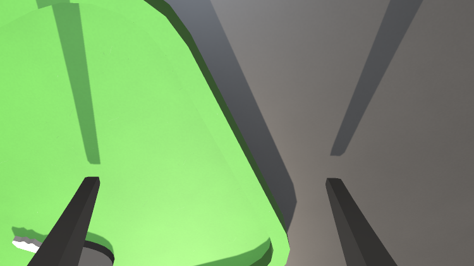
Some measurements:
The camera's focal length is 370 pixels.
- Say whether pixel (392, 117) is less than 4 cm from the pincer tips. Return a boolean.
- False
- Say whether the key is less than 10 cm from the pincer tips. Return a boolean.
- True
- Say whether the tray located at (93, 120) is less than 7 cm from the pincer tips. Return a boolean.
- True
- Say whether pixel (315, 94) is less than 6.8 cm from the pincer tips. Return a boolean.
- True
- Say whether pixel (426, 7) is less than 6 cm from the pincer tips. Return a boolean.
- False
